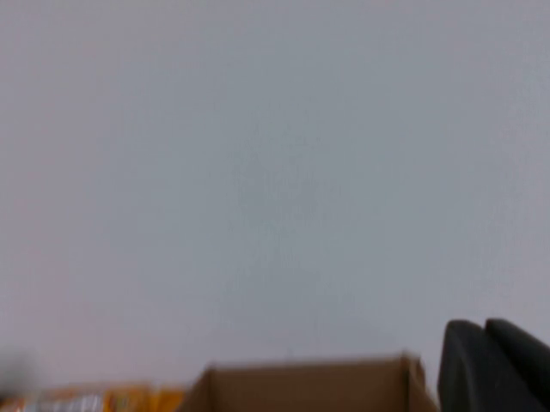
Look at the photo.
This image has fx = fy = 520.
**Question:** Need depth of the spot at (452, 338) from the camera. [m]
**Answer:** about 0.110 m

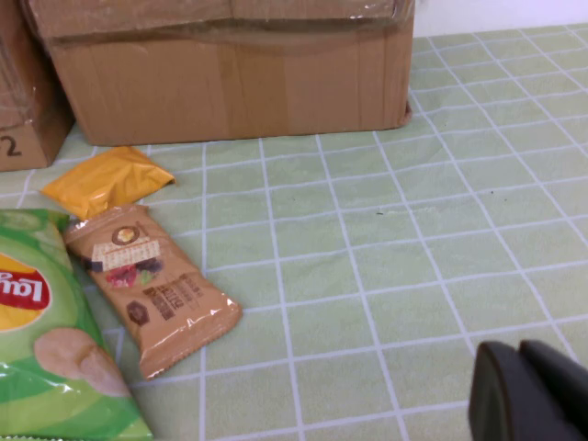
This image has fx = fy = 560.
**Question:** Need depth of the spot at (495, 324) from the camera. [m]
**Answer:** about 0.309 m

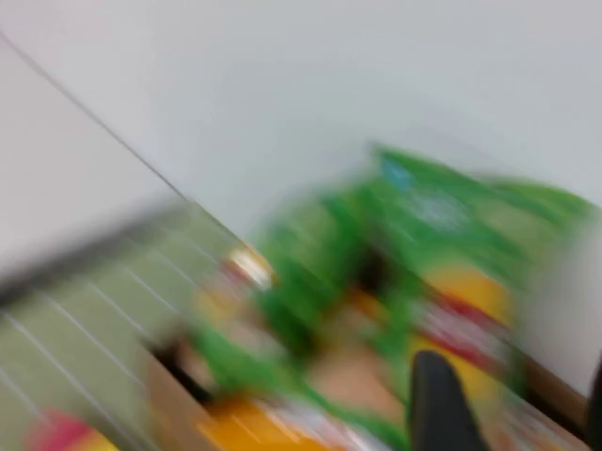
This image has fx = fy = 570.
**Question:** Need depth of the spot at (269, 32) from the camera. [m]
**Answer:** about 0.481 m

